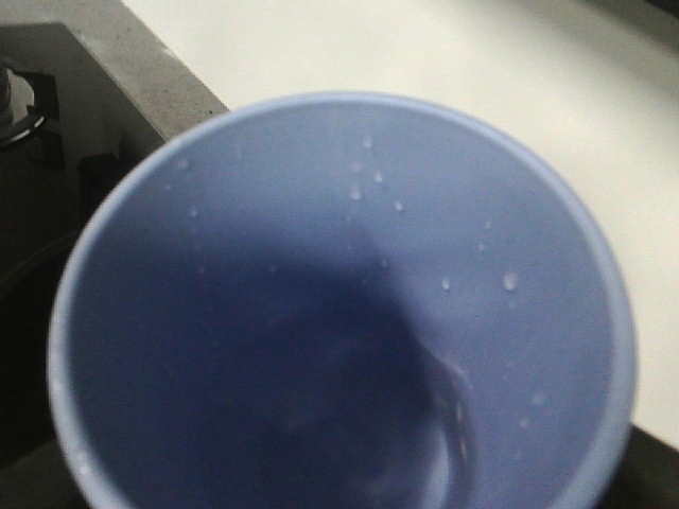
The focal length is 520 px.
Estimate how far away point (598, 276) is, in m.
0.087
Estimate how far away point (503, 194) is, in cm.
11.6
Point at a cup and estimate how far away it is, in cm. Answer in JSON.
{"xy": [341, 309], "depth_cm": 15.2}
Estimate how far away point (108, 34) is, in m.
0.694
